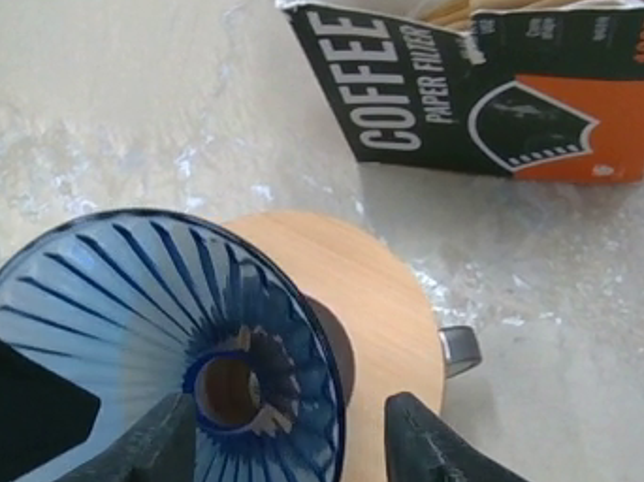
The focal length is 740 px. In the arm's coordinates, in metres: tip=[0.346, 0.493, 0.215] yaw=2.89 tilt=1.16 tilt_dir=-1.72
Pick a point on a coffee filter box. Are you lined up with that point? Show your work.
Coffee filter box: at (498, 17)
Going straight down, the gripper lands at: (365, 449)
Error right in the image ≈ 0.052 m
Error up in the image ≈ 0.129 m
Image right, in the arm's axes = (cos(yaw), sin(yaw)) = (cos(2.89), sin(2.89)) = (-0.969, 0.249)
Image up, in the arm's axes = (-sin(yaw), cos(yaw)) = (-0.249, -0.969)
Move = error right × image right + error up × image up = 0.052 × (-0.969, 0.249) + 0.129 × (-0.249, -0.969) = (-0.083, -0.112) m
Target = tip + move = (0.346, 0.493) + (-0.083, -0.112) = (0.263, 0.381) m
Distance to move = √((-0.083)² + (-0.112)²) = 0.139 m
Lined up (within 0.02 m)? 0.139 ≥ 0.02, so no
